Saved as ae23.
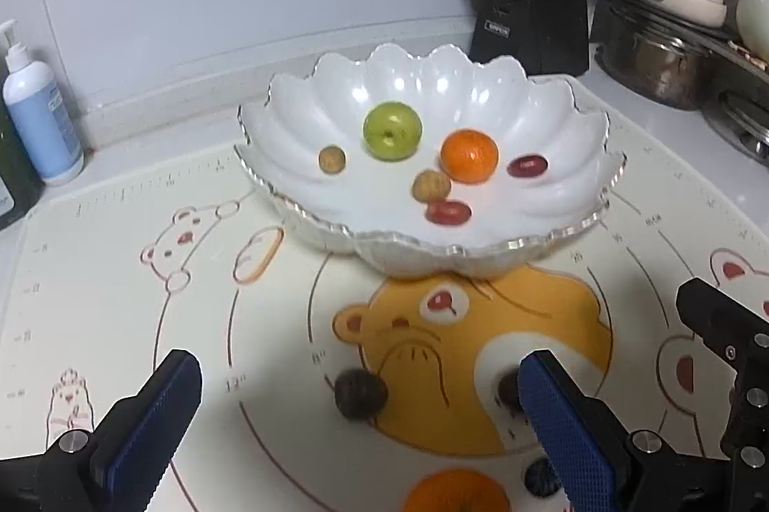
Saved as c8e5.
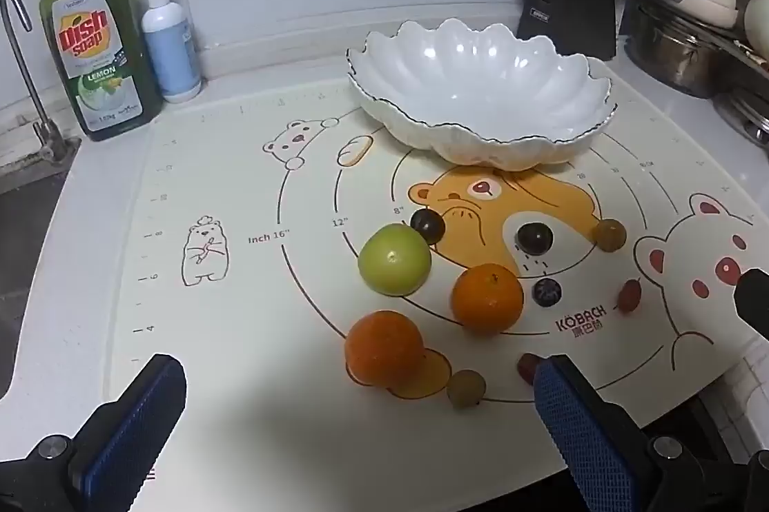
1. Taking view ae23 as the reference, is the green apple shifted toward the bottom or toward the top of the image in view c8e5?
toward the bottom
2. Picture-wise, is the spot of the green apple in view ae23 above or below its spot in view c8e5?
above
